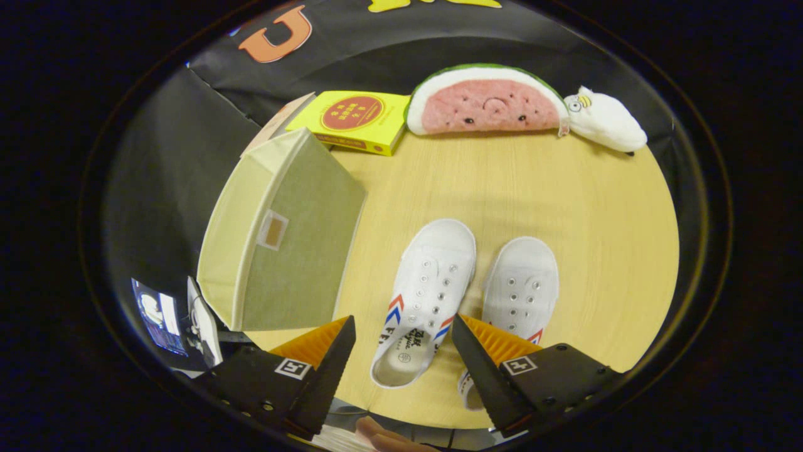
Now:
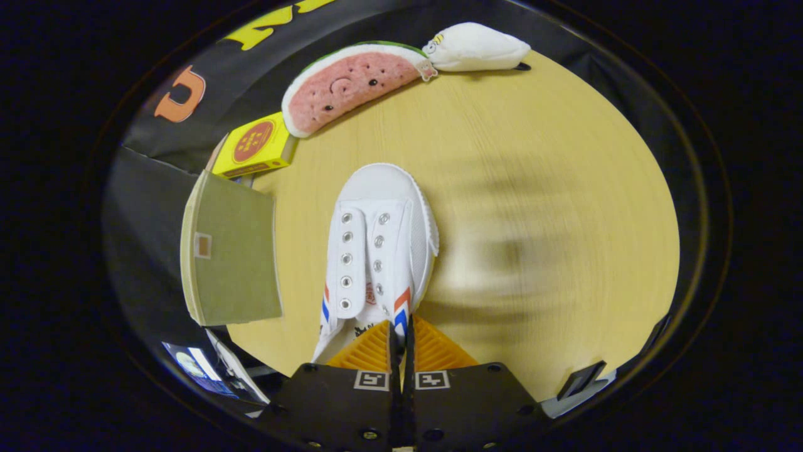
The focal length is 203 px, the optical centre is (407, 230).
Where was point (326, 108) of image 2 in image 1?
[467, 120]
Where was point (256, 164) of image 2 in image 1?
[352, 139]
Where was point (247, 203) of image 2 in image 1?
[342, 188]
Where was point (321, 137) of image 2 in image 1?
[439, 143]
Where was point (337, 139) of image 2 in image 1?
[461, 155]
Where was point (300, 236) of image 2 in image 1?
[395, 245]
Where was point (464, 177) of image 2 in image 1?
[571, 243]
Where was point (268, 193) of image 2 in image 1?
[360, 179]
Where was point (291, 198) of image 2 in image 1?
[390, 196]
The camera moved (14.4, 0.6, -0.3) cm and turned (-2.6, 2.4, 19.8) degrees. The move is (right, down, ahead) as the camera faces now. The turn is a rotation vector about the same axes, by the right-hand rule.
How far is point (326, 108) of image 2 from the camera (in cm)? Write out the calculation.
In image 1: (467, 120)
Lens distortion: too large to triangulate
Depth by eye ≈ 25.5 cm
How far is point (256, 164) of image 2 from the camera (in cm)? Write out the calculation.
In image 1: (352, 139)
Lens distortion: too large to triangulate
Depth by eye ≈ 30.9 cm
